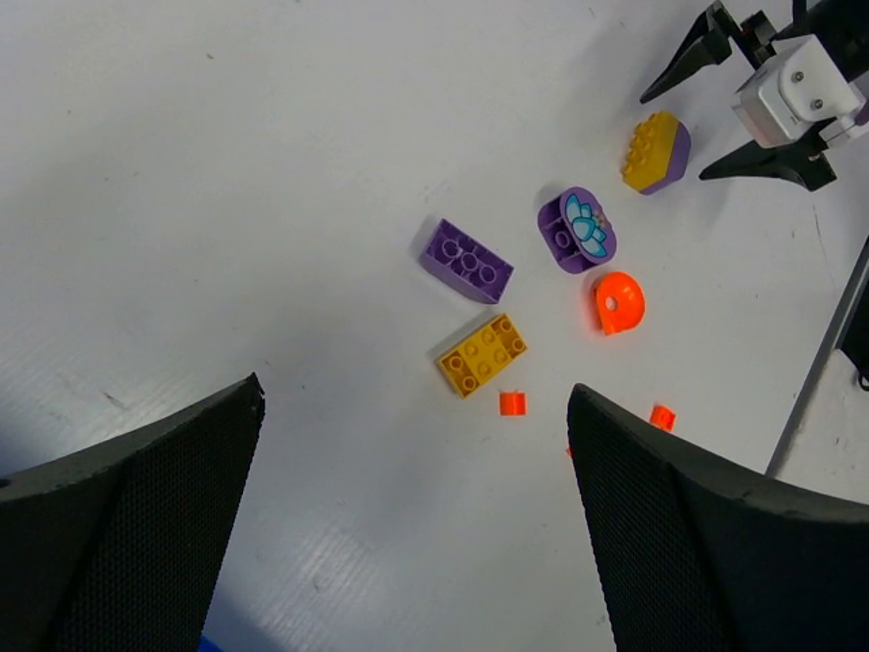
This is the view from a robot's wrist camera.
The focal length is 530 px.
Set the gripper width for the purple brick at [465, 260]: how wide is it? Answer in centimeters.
3.6 centimeters
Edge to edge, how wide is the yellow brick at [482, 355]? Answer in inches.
1.3 inches
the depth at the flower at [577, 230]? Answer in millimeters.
398 millimeters
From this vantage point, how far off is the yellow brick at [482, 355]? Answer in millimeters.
363 millimeters
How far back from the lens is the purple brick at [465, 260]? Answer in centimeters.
37.6 centimeters
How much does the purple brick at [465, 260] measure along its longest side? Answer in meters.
0.062 meters
